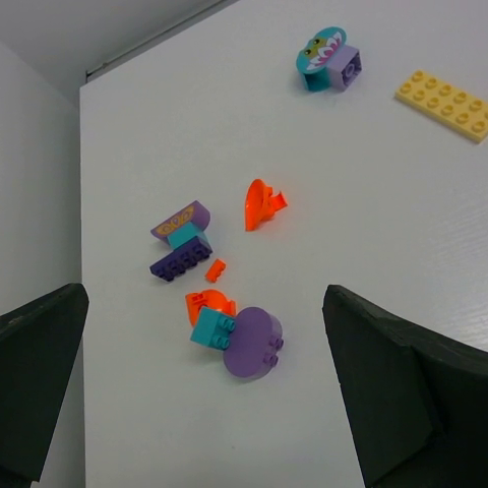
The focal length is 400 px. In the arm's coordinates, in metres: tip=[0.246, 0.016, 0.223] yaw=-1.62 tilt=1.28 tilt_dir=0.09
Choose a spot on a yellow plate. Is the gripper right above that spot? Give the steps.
Yellow plate: at (449, 104)
Spot straight below the gripper: (325, 356)
Error right in the picture ≈ 0.141 m
Error up in the picture ≈ 0.226 m
Picture right, in the arm's axes = (cos(yaw), sin(yaw)) = (cos(-1.62), sin(-1.62)) = (-0.049, -0.999)
Picture up, in the arm's axes = (-sin(yaw), cos(yaw)) = (0.999, -0.049)
Move = error right × picture right + error up × picture up = 0.141 × (-0.049, -0.999) + 0.226 × (0.999, -0.049) = (0.219, -0.152) m
New position = tip + move = (0.246, 0.016) + (0.219, -0.152) = (0.465, -0.136) m
Distance to move = √(0.219² + (-0.152)²) = 0.267 m
Lined up (within 0.02 m)? 0.267 ≥ 0.02, so no
